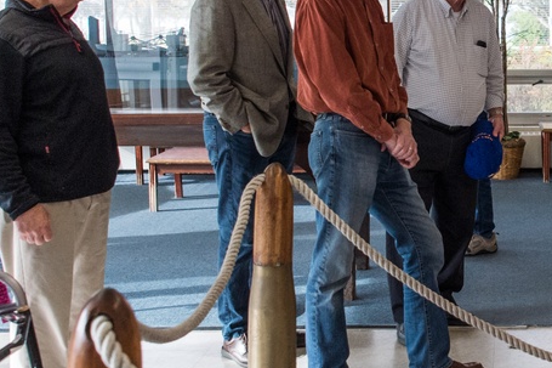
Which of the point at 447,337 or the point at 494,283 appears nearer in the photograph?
the point at 447,337

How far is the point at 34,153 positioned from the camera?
9.75 feet

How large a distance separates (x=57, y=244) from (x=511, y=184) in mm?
6488

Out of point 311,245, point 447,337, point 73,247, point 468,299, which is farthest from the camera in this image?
point 311,245

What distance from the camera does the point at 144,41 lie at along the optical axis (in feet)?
21.3

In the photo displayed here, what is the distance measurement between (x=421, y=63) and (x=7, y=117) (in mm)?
1904

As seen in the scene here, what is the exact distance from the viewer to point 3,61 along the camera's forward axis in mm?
2851

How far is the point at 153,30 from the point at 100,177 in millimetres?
3511

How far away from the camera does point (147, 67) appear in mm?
6427

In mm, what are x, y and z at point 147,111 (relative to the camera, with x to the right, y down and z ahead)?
(-806, -464, 6351)

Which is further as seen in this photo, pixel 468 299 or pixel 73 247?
pixel 468 299

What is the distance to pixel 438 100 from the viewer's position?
4073 millimetres

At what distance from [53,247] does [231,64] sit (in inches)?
44.3

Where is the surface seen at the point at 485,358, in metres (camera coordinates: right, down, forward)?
(0.87, 0.73, 3.99)

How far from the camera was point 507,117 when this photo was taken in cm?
976

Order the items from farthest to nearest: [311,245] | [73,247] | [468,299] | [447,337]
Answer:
[311,245] → [468,299] → [447,337] → [73,247]

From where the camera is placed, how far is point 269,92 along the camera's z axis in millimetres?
3858

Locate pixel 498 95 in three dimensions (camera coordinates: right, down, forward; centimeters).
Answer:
(101, -41, 437)

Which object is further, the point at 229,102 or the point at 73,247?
the point at 229,102

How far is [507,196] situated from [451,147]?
4.31 meters

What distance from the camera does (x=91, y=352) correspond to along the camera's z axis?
1.54 m

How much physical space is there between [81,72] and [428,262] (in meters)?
1.40

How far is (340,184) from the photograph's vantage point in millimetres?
3372
